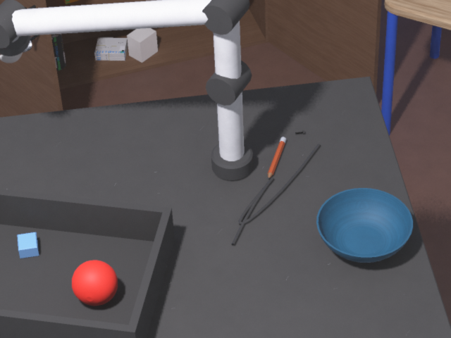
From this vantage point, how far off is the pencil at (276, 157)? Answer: 2.33 m
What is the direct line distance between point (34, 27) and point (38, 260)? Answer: 0.38 m
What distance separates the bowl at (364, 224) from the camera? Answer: 2.21 m
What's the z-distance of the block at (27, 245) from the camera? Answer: 2.17 m
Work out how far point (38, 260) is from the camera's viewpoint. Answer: 2.18 m
